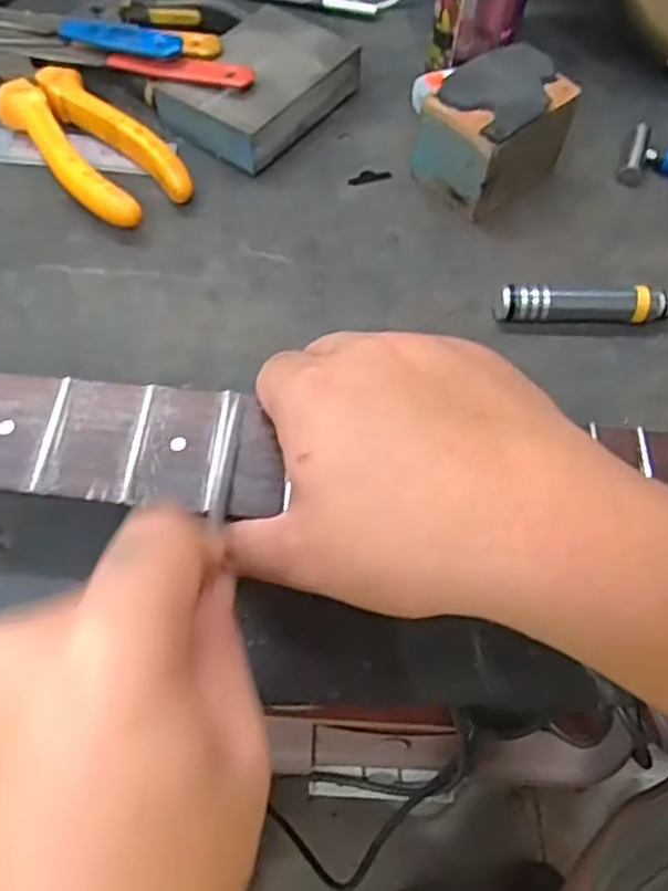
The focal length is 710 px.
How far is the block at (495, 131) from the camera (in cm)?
37.7
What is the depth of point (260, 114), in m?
0.384
